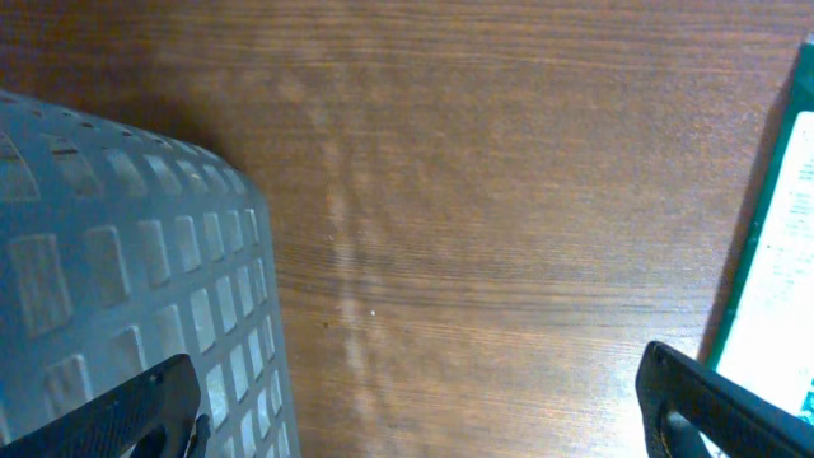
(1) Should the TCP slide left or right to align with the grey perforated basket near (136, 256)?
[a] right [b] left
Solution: b
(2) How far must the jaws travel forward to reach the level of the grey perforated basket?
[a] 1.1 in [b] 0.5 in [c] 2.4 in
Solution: c
